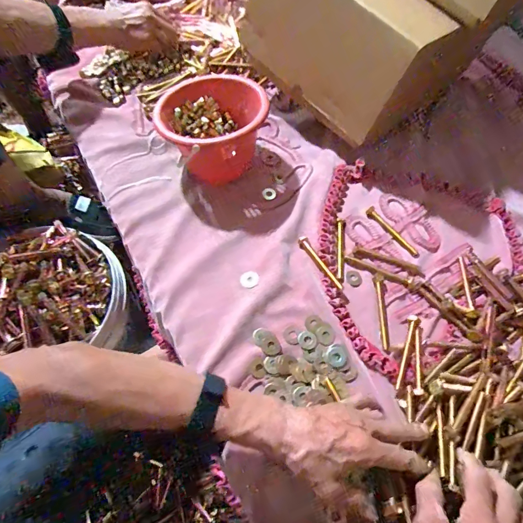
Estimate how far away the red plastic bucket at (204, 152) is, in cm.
61.0
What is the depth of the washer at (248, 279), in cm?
54.3
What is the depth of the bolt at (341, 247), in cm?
57.7
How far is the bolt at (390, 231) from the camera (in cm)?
58.6
